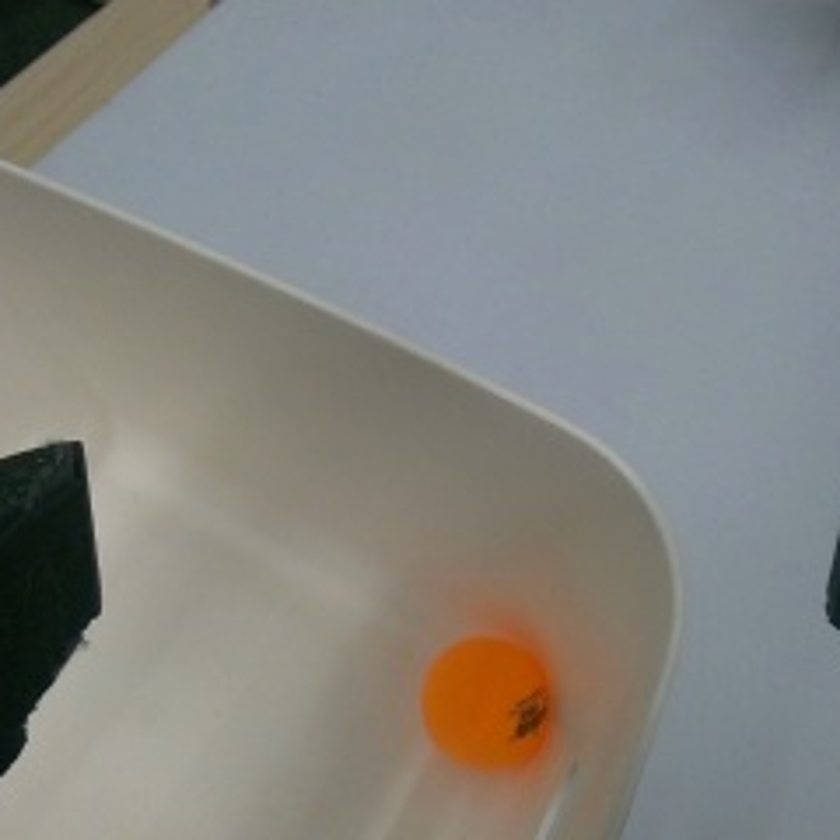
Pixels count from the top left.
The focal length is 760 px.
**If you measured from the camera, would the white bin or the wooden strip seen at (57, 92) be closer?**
white bin

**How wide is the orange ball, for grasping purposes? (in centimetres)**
4.3

